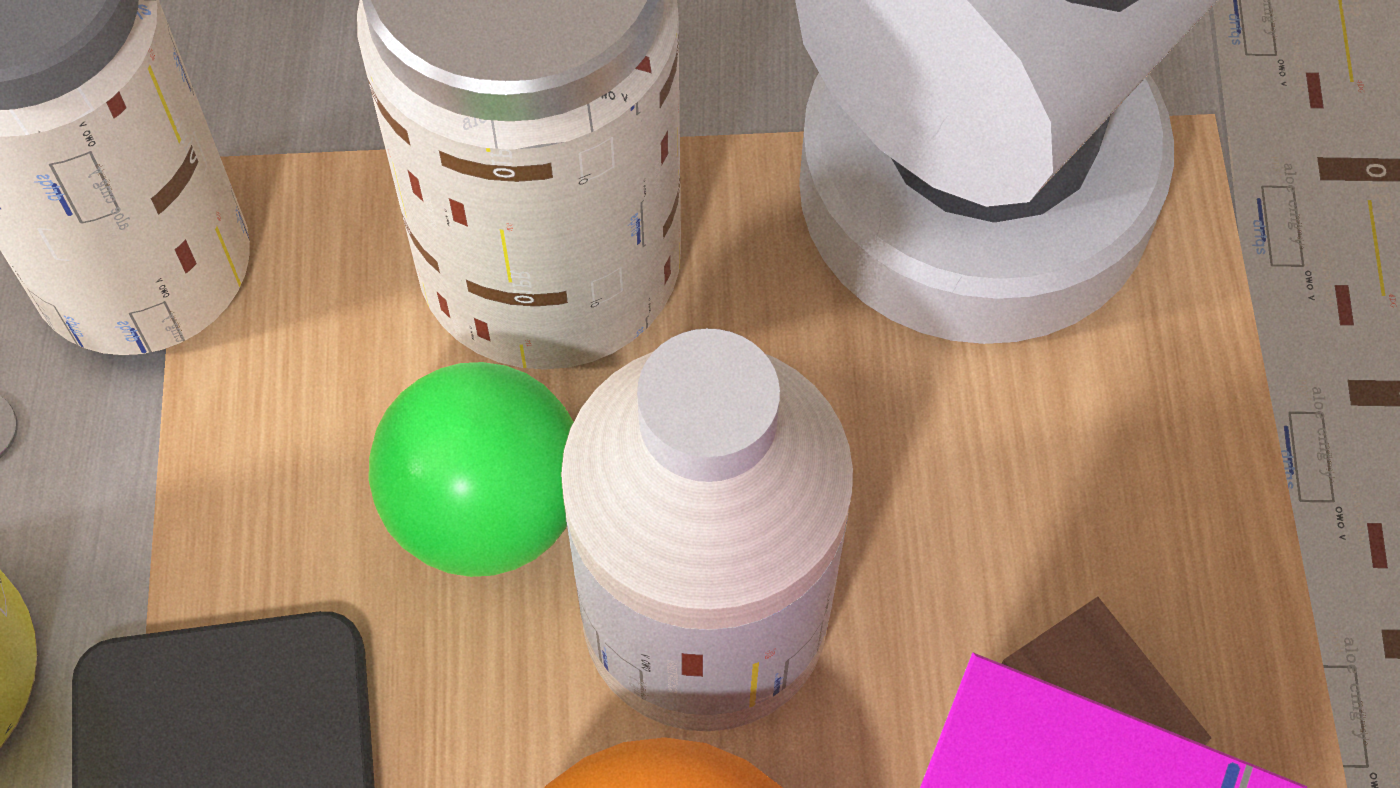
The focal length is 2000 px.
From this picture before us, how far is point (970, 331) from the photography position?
0.57m

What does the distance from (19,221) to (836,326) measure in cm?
22.6

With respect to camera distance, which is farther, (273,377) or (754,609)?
(273,377)

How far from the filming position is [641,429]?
42.7 centimetres

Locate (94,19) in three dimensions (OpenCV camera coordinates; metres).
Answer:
(-0.139, -0.086, 0.460)

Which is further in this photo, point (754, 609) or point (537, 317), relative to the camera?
point (537, 317)

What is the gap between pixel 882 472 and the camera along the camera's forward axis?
562 millimetres

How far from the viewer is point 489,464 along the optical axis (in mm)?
503

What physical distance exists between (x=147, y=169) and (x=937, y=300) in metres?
0.21

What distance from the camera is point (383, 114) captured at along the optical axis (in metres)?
0.49

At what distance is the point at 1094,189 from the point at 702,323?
118mm

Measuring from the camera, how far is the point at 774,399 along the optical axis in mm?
421

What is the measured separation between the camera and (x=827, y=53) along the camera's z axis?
51.4 centimetres

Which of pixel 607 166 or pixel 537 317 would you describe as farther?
pixel 537 317

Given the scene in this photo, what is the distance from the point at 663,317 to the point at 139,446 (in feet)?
0.50

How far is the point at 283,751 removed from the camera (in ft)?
1.70

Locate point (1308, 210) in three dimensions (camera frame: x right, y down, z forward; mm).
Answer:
(504, -152, 1661)

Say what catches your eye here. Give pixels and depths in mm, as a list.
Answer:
- ball (472,469): 503 mm
